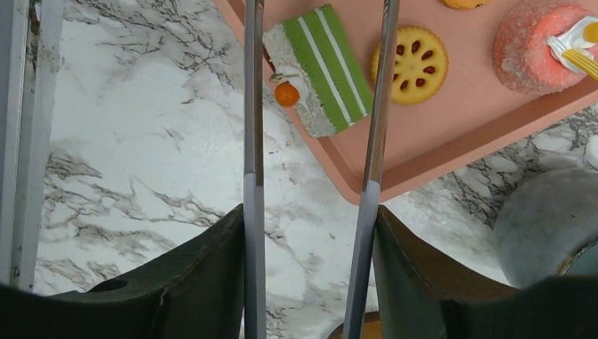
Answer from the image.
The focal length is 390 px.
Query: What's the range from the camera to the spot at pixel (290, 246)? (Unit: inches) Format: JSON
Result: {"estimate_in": 11.9}
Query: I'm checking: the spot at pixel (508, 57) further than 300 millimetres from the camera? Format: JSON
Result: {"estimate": false}
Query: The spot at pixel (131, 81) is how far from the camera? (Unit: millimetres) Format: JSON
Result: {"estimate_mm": 270}
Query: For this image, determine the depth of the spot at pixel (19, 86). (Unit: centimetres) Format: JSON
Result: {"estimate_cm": 29.2}
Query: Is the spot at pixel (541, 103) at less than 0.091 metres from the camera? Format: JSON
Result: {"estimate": false}
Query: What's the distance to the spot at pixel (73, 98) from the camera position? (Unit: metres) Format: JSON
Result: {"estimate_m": 0.278}
